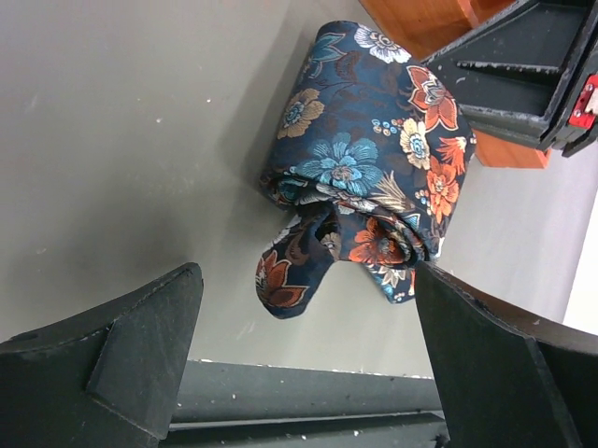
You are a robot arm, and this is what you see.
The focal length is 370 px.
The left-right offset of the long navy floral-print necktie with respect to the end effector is 2.7 centimetres to the right.
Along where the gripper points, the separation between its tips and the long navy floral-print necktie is 3.4 centimetres.
